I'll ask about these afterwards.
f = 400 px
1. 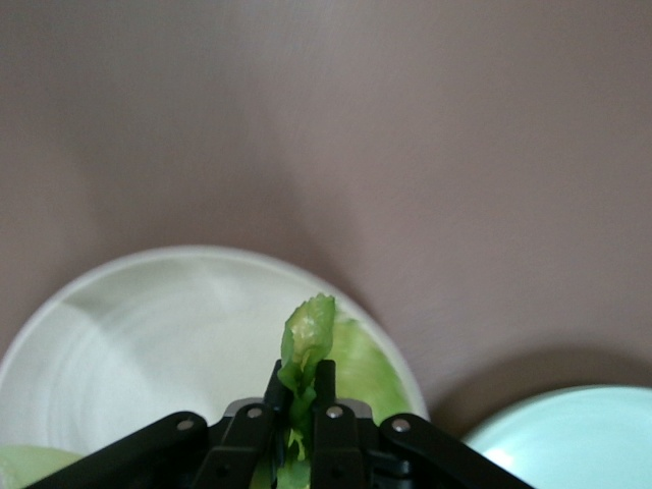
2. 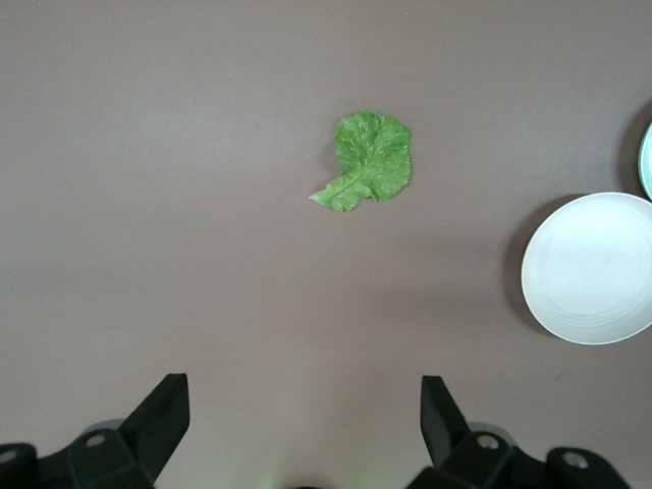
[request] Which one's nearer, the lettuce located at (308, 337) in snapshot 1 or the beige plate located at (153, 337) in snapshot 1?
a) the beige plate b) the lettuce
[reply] b) the lettuce
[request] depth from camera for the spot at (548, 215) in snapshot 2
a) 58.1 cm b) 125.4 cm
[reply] a) 58.1 cm
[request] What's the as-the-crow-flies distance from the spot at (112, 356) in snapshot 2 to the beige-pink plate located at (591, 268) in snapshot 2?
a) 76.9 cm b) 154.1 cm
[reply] a) 76.9 cm
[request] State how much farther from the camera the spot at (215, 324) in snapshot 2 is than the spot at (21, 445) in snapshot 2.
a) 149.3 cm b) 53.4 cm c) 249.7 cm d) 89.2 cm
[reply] b) 53.4 cm
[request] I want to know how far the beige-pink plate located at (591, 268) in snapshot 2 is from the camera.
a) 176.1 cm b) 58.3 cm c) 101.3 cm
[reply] b) 58.3 cm
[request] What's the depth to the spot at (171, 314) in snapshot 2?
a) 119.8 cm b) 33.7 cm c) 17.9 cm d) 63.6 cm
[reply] d) 63.6 cm
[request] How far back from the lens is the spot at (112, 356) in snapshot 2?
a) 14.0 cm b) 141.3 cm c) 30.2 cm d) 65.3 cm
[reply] d) 65.3 cm
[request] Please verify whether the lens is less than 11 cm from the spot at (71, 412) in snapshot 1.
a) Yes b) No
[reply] b) No
